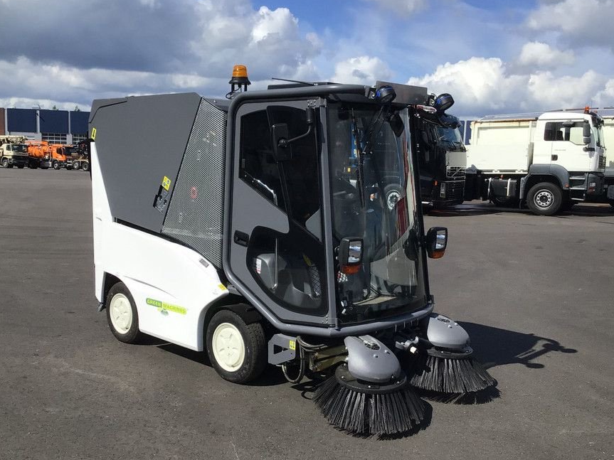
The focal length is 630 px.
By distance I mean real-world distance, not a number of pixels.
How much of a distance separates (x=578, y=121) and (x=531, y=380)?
15.7 m

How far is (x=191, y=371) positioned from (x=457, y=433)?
2.35m

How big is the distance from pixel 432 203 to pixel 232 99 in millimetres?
14935

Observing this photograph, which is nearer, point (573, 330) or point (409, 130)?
point (409, 130)

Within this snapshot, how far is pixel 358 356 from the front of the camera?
171 inches

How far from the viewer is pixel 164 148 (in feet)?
18.0

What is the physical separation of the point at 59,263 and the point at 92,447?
24.6 feet

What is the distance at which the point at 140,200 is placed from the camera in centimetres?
576

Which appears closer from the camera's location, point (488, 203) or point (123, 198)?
point (123, 198)

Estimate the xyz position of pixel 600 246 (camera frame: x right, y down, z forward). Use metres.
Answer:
(6.25, 0.35, 13.54)

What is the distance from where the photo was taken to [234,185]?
4913 mm

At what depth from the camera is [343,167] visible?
14.7 ft

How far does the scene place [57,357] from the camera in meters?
5.75

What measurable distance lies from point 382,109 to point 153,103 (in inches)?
86.6

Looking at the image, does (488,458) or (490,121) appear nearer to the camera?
(488,458)

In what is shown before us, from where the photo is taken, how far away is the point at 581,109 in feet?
66.8

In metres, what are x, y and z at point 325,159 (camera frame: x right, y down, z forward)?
(0.13, -0.49, 4.37)

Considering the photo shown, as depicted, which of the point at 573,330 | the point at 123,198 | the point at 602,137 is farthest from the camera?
the point at 602,137

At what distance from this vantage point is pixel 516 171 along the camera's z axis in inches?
809

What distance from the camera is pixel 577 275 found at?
34.7 feet

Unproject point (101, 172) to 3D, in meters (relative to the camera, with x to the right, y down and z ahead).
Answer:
(-2.06, -0.58, 6.24)

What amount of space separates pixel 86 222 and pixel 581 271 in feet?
38.7

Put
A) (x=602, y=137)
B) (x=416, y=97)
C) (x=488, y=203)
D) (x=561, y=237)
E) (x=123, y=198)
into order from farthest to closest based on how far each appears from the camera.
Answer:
(x=488, y=203) > (x=602, y=137) > (x=561, y=237) > (x=123, y=198) > (x=416, y=97)
